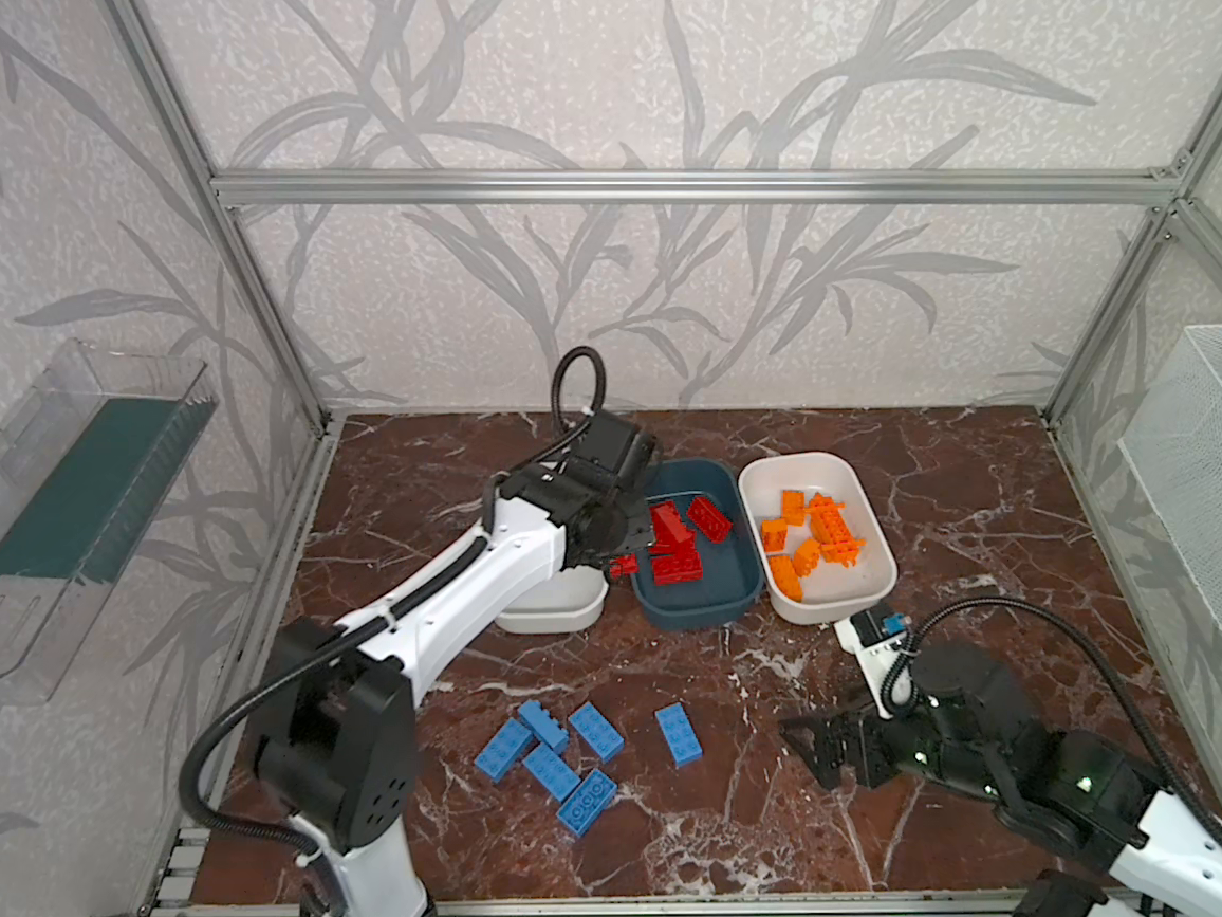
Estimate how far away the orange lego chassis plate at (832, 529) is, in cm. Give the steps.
Edges: (813, 493), (852, 565)
True size ≈ 11.2 cm
Apparent size = √((852 − 813)² + (565 − 493)²) = 82 px
Focal length ≈ 780 px
Depth = focal length × true size / apparent size = 780 × 11.2 / 82 = 106.5 cm
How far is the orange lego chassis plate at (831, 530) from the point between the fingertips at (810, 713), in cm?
33.3
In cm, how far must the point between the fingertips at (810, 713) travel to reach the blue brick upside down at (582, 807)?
27.1
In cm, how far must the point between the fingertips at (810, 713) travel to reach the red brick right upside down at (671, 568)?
31.4
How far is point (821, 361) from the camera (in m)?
1.205
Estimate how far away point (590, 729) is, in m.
0.895
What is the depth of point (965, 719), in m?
0.570
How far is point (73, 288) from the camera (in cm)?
76.4
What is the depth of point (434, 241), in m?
1.041
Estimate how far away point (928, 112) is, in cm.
91.8
